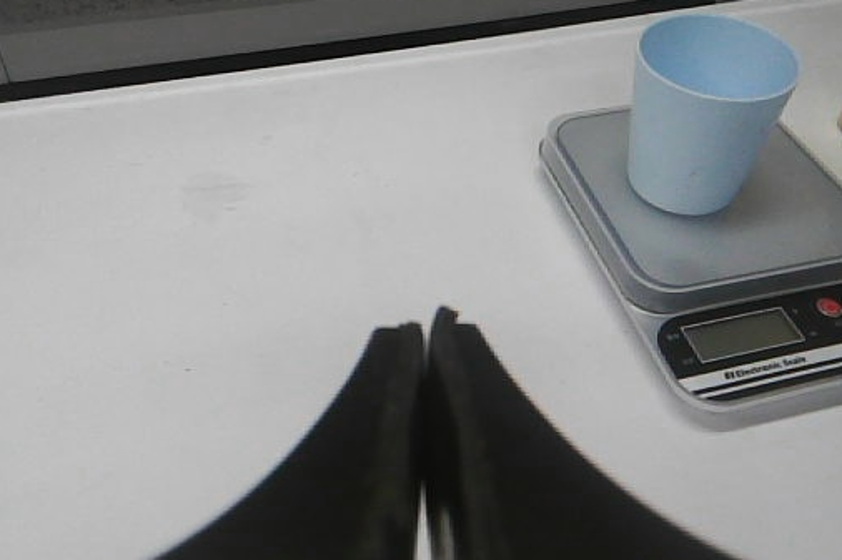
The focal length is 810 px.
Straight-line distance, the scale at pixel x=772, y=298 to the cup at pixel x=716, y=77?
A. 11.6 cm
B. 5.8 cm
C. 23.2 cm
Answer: A
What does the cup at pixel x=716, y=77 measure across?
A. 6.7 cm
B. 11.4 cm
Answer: A
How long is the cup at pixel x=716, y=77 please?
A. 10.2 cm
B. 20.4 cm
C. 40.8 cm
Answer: A
